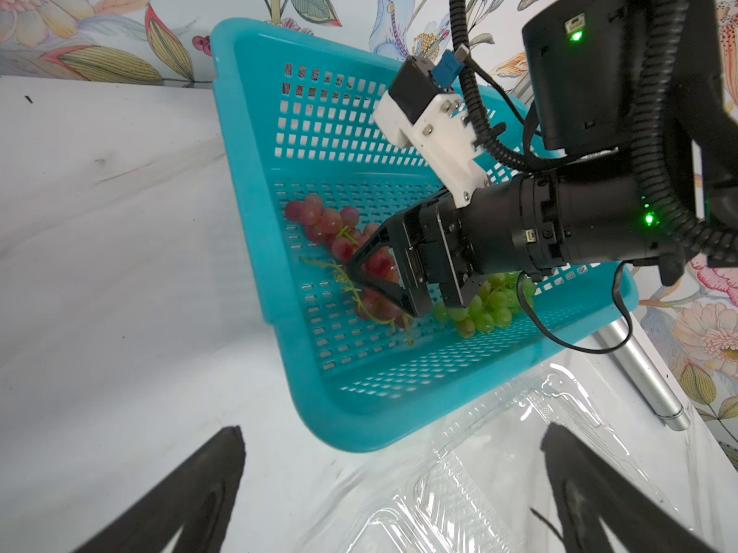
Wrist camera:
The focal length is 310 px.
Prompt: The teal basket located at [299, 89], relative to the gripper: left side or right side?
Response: left

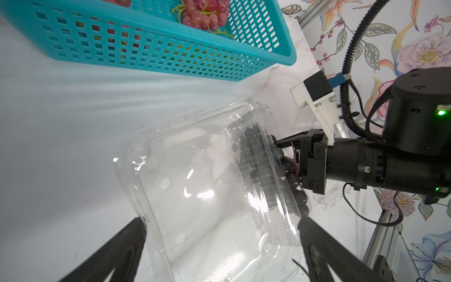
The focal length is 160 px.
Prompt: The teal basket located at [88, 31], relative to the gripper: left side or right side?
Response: left

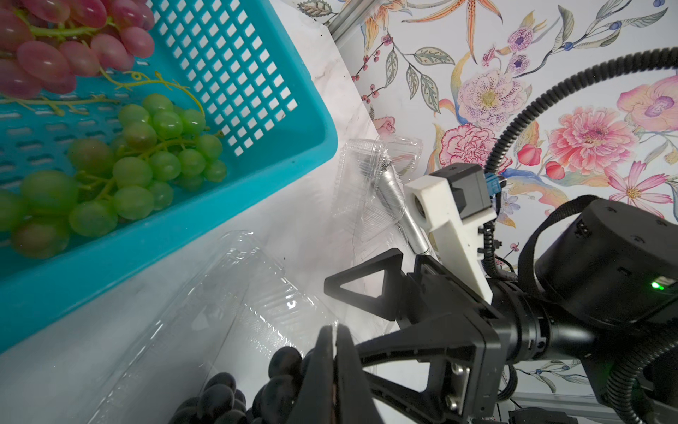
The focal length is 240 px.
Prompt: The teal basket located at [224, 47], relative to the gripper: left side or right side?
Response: left

